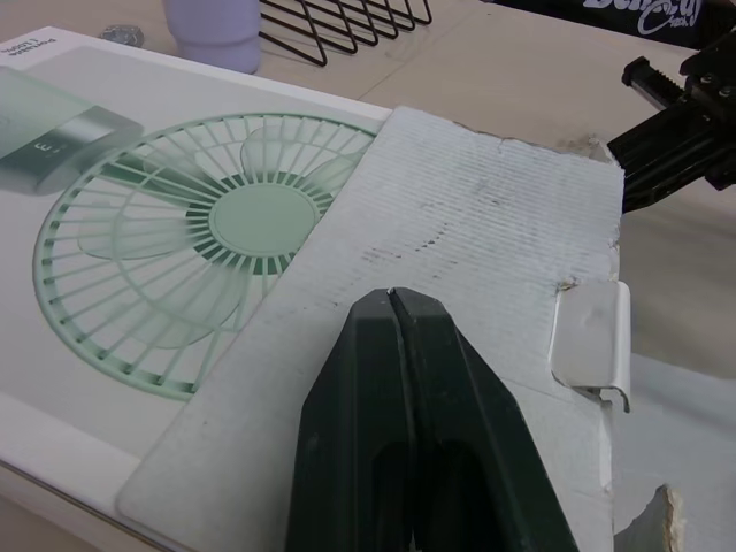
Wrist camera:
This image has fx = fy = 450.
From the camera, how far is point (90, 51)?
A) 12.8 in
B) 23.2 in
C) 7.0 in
C
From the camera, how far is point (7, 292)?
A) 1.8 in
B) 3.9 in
B
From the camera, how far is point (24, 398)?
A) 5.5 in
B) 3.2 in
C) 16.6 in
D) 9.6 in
B
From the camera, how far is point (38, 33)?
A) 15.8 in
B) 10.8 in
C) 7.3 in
C
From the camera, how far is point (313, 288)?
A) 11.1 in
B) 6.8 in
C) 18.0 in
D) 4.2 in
D
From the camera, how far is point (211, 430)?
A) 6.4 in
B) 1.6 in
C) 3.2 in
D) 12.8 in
C
